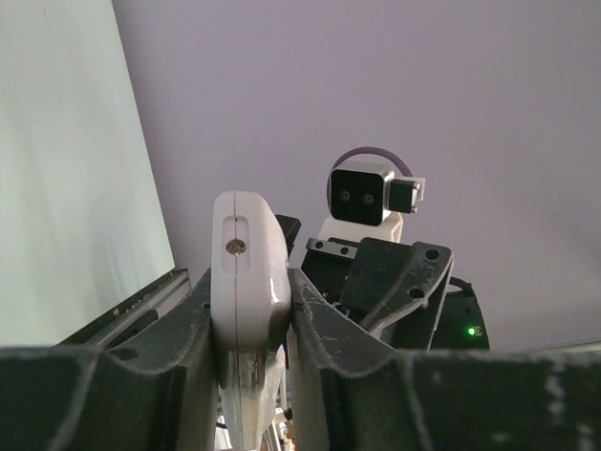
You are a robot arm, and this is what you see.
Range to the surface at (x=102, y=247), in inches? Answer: It's roughly 20.7 inches from the lens.
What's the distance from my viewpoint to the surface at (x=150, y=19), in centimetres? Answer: About 74.2 centimetres.
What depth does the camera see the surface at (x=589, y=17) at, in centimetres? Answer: It's about 75.5 centimetres away.
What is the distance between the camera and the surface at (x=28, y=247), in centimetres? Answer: Maybe 38.1 centimetres.
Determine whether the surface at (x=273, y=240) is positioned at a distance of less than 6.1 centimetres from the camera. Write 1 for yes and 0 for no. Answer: 0
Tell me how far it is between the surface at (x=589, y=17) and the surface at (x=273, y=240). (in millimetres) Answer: The distance is about 890 millimetres.
